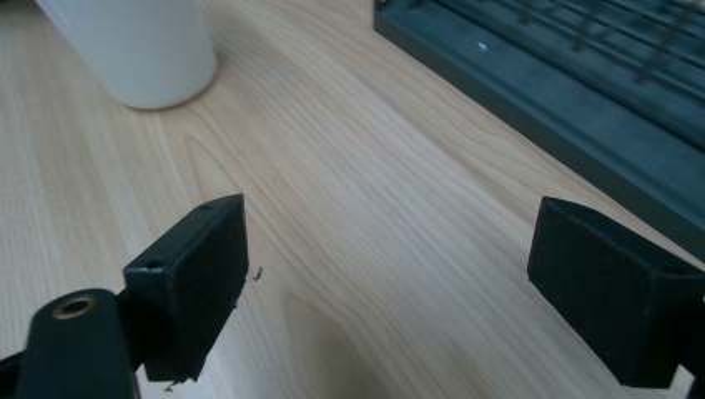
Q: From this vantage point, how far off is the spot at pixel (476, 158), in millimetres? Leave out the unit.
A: 179
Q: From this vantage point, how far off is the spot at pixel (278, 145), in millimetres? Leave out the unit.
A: 189
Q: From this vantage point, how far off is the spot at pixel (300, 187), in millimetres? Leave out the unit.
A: 173
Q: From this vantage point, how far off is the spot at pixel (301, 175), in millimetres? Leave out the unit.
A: 177
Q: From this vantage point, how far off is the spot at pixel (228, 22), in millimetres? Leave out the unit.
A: 262
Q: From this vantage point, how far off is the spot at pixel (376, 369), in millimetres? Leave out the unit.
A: 127
